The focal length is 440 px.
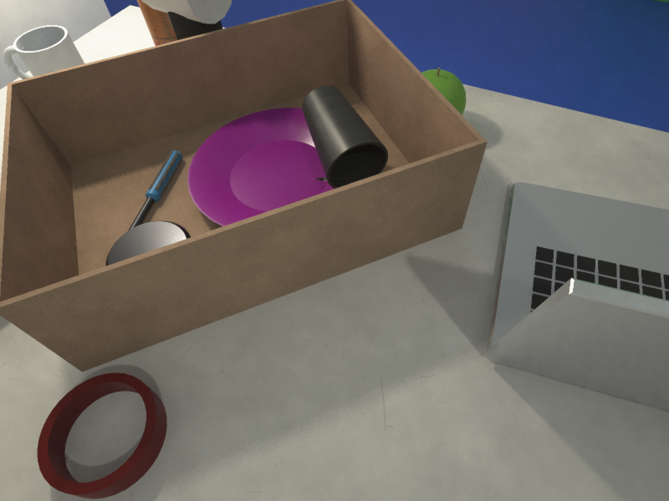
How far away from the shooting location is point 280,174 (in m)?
0.528

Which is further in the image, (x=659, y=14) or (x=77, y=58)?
(x=659, y=14)

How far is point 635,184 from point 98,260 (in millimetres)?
603

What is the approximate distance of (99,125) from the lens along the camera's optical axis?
54.0 cm

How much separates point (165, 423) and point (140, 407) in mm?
32

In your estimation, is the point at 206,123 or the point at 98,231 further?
the point at 206,123

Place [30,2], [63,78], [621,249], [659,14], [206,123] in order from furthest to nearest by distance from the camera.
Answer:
[659,14] → [30,2] → [206,123] → [63,78] → [621,249]

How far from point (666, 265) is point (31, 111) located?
689 millimetres

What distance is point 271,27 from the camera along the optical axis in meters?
0.532

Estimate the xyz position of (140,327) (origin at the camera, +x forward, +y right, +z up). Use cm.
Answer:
(38.5, -17.1, -6.8)

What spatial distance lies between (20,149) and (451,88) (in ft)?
1.517

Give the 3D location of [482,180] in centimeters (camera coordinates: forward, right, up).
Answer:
(51.5, 17.4, 8.2)

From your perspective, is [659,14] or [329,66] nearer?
[329,66]

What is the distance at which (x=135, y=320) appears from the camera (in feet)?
1.229

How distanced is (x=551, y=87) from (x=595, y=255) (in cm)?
142.5

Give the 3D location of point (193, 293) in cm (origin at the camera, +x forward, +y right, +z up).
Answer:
(37.8, -12.1, -3.7)

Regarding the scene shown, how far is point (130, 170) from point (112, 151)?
4.8cm

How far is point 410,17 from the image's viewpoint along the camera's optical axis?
195.1 cm

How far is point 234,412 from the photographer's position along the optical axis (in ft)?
1.224

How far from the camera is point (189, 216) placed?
1.647ft

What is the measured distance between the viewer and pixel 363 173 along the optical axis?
471 millimetres

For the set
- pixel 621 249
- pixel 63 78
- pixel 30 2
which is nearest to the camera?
pixel 621 249

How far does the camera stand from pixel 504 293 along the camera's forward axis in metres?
0.412
